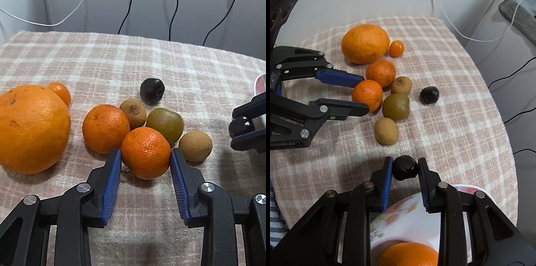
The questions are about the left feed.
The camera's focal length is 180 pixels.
estimated 3D distance, the tabletop at (96,57) to the mandarin at (146,152) (inches): 6.4
estimated 3D distance, the big orange at (26,128) to the smaller brown fruit at (133,111) (inches): 3.5
nearest pick (the green-brown kiwi at (164,124), the big orange at (26,128)): big orange
the mandarin at (146,152) width, estimated (inches): 1.3
3D distance between the tan kiwi at (194,145) and the green-brown kiwi at (164,124) (inches): 1.2
